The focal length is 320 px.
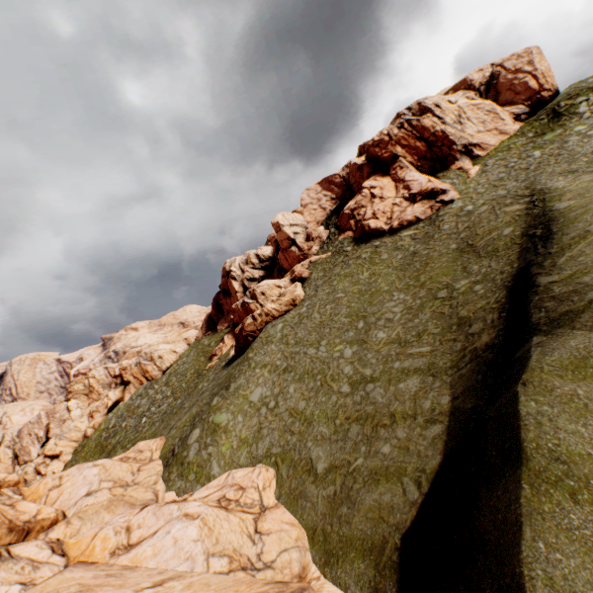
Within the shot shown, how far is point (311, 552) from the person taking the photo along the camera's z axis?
14.4 m

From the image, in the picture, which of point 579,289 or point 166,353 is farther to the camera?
point 166,353

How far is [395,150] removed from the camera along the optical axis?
43767mm

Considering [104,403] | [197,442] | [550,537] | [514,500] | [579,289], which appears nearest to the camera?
[550,537]

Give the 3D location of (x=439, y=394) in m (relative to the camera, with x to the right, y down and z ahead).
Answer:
(7.68, 5.32, 17.08)

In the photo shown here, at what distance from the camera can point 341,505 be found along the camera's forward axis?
15.4 meters

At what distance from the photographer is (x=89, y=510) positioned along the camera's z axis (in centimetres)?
1830

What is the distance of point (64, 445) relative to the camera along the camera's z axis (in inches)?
2135

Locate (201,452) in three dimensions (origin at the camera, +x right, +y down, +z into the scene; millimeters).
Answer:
(-7654, 12487, 24904)

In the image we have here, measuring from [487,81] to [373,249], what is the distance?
102 feet

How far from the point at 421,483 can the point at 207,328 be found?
5499cm

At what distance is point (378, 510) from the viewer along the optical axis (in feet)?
45.7

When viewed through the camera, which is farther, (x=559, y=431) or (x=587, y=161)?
(x=587, y=161)

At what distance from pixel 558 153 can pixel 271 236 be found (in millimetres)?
45408

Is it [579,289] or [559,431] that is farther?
[579,289]

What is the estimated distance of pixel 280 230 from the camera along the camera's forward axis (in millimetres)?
51338

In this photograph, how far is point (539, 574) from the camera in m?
6.61

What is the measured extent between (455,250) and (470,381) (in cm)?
1625

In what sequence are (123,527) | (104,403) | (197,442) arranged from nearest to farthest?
(123,527), (197,442), (104,403)

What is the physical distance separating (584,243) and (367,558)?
17377 millimetres

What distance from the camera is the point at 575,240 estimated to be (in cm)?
1630

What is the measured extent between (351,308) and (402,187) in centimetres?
2034

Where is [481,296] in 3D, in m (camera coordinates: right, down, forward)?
(11.91, -0.01, 20.60)
